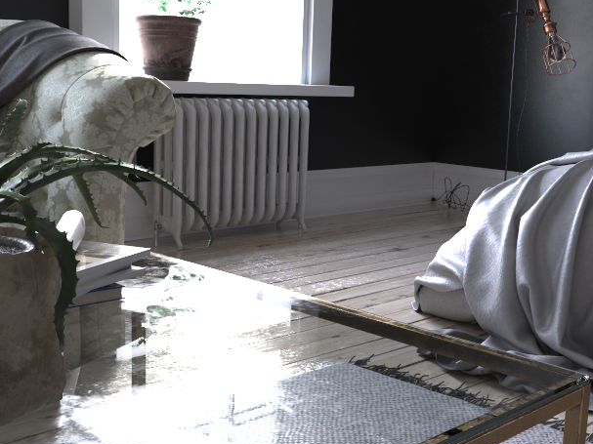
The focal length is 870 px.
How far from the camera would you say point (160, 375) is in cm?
113

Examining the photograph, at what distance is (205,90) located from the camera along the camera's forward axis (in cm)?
487

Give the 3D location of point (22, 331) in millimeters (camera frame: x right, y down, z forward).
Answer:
(-297, 119, 953)

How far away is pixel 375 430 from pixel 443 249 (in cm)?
257

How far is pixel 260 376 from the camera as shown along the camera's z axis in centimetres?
114

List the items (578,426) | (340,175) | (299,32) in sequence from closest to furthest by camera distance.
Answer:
(578,426) < (299,32) < (340,175)

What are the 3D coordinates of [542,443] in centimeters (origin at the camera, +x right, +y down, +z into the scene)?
(66, 60, 232)

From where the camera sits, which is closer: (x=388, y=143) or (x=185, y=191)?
(x=185, y=191)

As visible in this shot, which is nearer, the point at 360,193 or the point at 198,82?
the point at 198,82

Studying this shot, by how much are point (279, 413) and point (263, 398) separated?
0.05 m

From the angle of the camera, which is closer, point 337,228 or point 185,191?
point 185,191

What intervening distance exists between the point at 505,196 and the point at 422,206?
11.1ft

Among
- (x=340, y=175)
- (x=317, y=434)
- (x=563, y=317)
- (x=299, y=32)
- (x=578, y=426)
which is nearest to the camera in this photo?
(x=317, y=434)

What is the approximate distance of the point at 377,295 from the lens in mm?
3901

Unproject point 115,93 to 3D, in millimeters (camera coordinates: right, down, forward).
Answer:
(-600, -429, 2900)

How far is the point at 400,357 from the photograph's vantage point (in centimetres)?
123

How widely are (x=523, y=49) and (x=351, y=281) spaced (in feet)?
9.71

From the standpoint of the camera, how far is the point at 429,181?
6891 millimetres

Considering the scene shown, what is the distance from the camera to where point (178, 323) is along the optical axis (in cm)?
137

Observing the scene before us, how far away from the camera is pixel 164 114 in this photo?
301 cm

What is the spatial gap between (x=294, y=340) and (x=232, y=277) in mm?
413

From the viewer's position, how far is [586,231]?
3035 mm

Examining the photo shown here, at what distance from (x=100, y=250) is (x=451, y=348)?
64 cm
